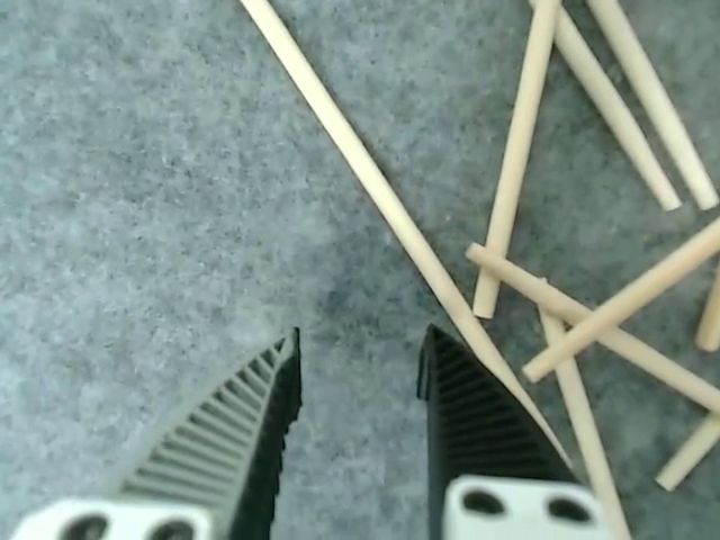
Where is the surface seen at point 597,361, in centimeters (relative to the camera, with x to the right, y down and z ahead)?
(6.6, 2.5, 14.1)

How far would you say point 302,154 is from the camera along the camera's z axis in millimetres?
136

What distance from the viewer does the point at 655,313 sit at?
13.9 cm

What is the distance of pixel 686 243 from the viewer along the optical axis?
13.5 centimetres

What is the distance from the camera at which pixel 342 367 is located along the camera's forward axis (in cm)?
14.3

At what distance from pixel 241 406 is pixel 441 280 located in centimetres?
6.2

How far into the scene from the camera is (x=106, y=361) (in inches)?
5.67

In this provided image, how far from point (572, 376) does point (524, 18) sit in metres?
0.10

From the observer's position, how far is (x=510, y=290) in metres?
0.14

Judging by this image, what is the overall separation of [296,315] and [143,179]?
55 millimetres

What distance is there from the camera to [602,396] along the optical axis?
0.14 m

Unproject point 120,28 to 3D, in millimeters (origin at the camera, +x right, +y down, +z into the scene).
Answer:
(-62, -63, 133)

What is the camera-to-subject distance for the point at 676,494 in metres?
0.14

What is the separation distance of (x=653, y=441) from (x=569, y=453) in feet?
0.08

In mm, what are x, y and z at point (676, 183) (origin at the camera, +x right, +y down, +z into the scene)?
(83, -23, 134)

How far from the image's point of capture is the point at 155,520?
70mm

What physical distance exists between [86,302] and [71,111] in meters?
0.05

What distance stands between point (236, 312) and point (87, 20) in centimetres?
8.6
